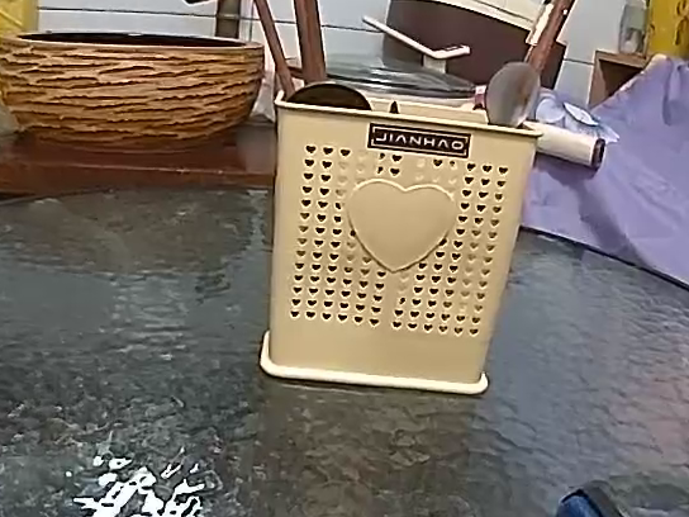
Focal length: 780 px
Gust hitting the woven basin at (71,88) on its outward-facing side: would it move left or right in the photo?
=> Right
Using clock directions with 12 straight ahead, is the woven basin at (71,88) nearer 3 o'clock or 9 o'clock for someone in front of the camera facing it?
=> 3 o'clock
